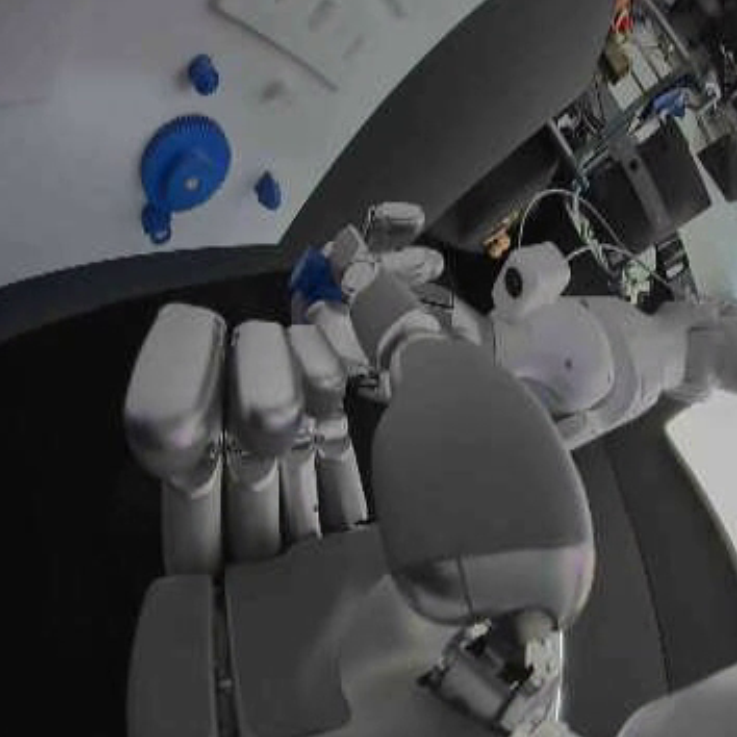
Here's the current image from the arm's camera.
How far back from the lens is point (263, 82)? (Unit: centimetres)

Roughly 13.5 cm.

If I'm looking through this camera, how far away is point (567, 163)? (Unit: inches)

Around 32.1 in.

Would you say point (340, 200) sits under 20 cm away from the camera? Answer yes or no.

no

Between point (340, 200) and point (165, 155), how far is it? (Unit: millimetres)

Looks like 239 mm.

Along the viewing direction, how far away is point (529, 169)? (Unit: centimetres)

Estimated at 98.8 cm.

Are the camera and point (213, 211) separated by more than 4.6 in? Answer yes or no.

yes

